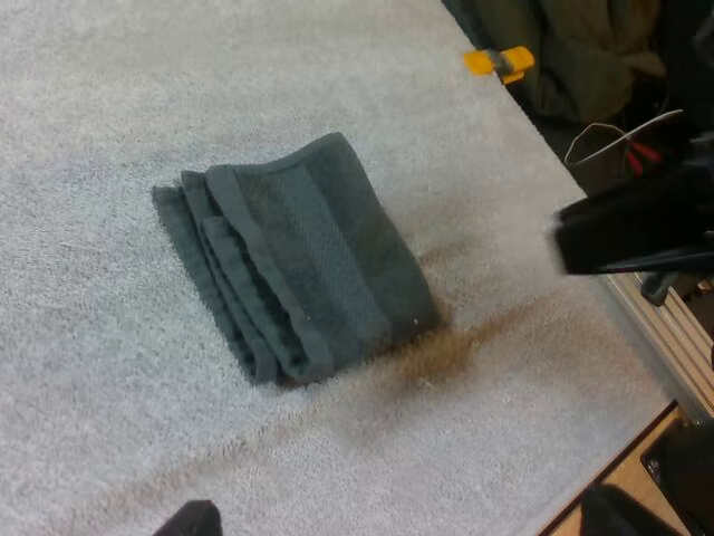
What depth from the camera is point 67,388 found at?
0.308 metres

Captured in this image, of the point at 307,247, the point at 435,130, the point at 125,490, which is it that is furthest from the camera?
the point at 435,130

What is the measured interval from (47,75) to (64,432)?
19.7 cm

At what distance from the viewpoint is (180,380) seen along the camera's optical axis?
33.8cm

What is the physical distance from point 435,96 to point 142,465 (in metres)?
0.396

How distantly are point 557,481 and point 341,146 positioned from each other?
0.264 metres

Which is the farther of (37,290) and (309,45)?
(309,45)

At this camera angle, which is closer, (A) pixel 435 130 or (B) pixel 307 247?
(B) pixel 307 247

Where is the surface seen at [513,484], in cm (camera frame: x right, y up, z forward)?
(8.8, -12.7, 42.4)

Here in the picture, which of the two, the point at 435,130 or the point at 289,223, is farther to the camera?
the point at 435,130

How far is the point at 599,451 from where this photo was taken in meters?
0.480

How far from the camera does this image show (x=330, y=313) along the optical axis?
1.314 ft

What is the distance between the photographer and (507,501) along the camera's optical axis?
16.32 inches

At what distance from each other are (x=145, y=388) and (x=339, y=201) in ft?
0.586

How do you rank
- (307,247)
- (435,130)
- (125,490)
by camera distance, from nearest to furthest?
(125,490), (307,247), (435,130)

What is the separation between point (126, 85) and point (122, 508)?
240mm

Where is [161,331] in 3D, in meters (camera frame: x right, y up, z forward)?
(-0.106, -0.026, 0.342)

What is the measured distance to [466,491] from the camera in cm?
40.2

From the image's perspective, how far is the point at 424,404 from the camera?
41.6cm

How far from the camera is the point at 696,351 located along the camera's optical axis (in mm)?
576

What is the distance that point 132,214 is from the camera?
36.3cm

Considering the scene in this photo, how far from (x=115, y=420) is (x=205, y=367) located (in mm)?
51

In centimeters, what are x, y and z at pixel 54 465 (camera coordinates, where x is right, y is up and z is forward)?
(-13.5, -7.9, 29.1)
